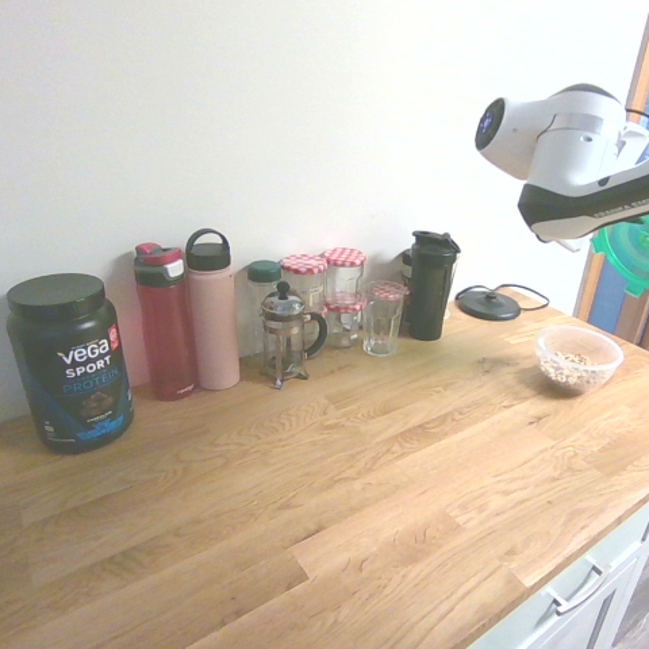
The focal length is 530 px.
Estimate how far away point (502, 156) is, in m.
0.681
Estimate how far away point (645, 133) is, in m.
0.749
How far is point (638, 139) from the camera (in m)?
0.754
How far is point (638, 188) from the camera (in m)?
0.512
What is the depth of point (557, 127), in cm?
61.6
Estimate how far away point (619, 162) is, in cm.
76.5
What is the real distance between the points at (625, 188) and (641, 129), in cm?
28.6
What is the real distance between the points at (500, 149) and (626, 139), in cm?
21.2
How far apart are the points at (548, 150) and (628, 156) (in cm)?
21.9
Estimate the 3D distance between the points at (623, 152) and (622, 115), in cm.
16.3
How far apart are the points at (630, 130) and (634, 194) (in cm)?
27.6
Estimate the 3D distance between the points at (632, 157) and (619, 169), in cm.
2.3
